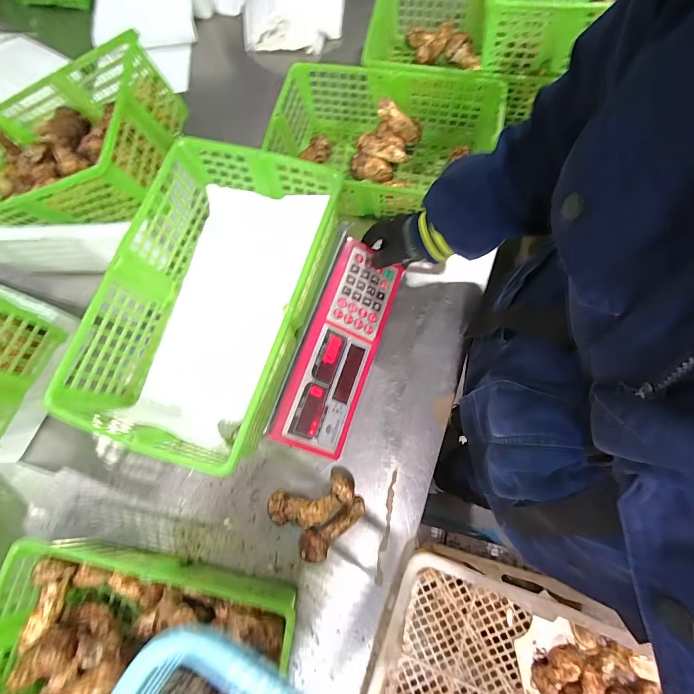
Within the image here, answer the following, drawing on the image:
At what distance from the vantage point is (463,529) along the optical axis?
43.74 inches

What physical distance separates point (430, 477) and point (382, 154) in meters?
0.505

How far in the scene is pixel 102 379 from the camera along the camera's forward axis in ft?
1.408

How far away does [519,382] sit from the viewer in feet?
1.084

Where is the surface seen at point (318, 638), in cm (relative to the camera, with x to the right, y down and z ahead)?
(-3.6, 37.1, 47.7)

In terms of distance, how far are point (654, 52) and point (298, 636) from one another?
24.44 inches

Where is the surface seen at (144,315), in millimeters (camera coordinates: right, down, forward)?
(-250, -39, 462)

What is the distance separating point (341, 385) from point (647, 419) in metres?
0.392

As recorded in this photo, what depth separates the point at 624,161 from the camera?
0.169 meters

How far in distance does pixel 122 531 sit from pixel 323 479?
0.289m

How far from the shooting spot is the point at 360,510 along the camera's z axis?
1.638 ft

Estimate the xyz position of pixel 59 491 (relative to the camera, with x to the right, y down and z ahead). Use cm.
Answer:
(-41.8, 20.9, 54.4)

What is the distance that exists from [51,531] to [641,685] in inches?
33.07

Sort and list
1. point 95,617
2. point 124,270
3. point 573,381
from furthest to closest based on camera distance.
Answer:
point 95,617, point 124,270, point 573,381

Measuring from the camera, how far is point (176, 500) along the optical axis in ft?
1.757

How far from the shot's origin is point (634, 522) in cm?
17.3

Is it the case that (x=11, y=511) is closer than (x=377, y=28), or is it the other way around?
(x=11, y=511)

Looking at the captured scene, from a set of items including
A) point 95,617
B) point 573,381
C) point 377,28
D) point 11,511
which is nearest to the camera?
point 573,381

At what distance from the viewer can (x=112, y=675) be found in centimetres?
39.7

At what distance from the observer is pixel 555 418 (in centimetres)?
29.5

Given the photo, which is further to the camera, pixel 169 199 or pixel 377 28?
pixel 377 28

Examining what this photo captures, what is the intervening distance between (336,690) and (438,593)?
0.208 meters

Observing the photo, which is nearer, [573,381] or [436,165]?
[573,381]
